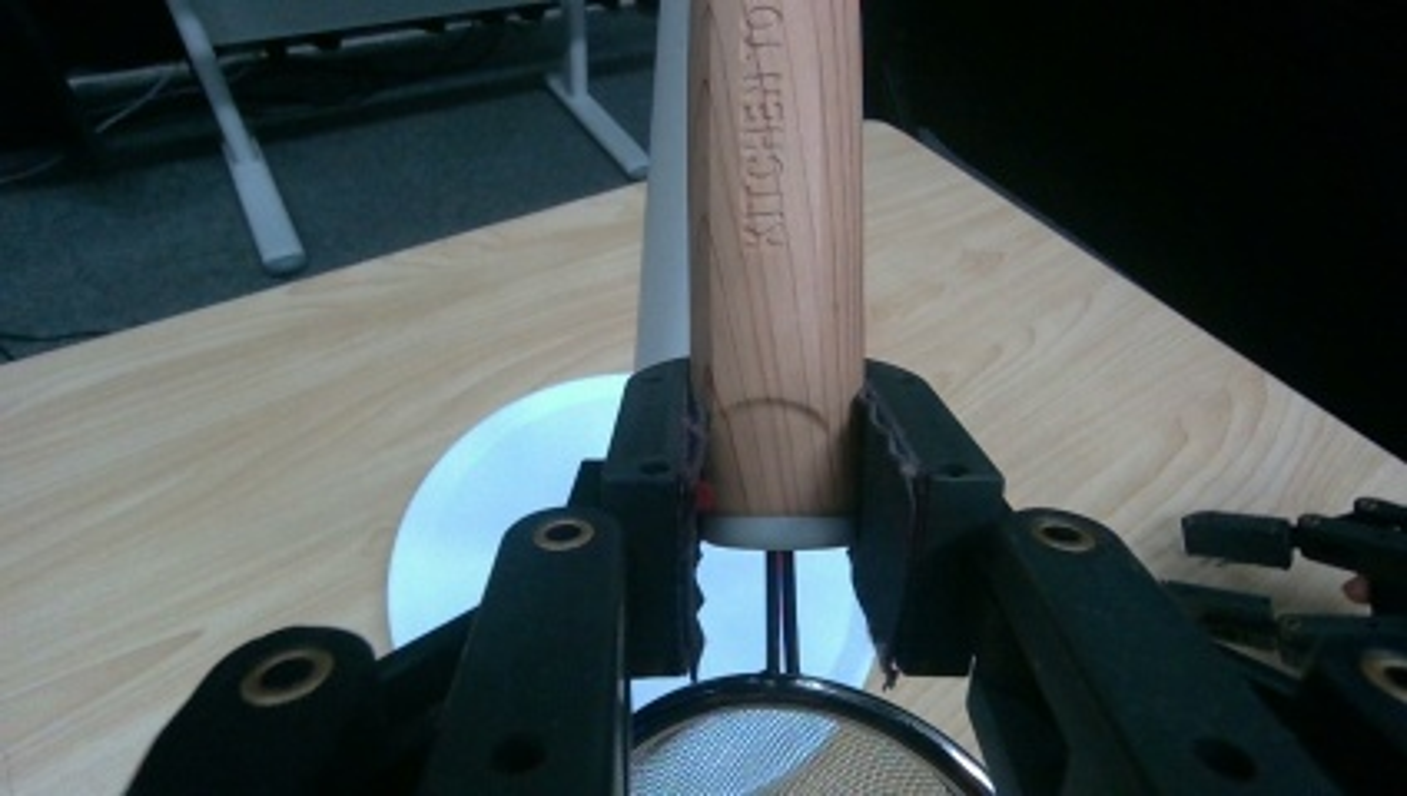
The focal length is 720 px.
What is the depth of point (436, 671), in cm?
6.7
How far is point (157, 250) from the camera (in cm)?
129.0
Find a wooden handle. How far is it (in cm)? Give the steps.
Location: (774, 48)
Edge pixels: (691, 258), (861, 258)
Size in the image = 861 - 691 = 170 px
Physical size ≈ 2.4 cm
Depth = focal length × physical size / size in the image = 720 × 2.4 / 170 = 10.2 cm
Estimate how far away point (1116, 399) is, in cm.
42.0
